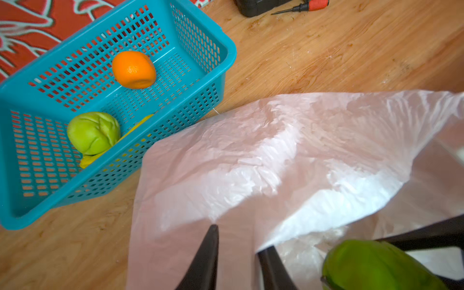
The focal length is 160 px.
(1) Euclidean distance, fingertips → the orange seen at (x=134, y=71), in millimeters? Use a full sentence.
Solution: Right now, the orange seen at (x=134, y=71) is 330 mm from the gripper tips.
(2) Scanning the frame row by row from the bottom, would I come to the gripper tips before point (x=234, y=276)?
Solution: No.
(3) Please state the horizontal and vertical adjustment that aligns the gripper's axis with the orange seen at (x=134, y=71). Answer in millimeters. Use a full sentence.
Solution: It's 186 mm to the left and 57 mm up in the gripper's frame.
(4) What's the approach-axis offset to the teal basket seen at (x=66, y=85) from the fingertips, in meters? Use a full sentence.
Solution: Along where the gripper points, the separation between its tips and the teal basket seen at (x=66, y=85) is 0.28 m.
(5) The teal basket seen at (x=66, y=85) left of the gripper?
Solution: Yes
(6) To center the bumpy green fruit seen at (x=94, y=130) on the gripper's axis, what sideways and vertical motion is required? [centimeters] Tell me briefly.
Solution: You'd move 23 cm to the left and 2 cm down.
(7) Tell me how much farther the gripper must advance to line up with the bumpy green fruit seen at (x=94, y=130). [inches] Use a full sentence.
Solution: Projected onto the approach axis, the distance from the fingertips to the bumpy green fruit seen at (x=94, y=130) comes to 8 in.
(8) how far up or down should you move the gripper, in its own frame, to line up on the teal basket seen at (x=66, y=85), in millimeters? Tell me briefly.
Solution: You'd move 33 mm up.
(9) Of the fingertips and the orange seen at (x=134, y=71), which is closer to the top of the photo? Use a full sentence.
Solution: The orange seen at (x=134, y=71) is nearer the top of the photo than the fingertips.
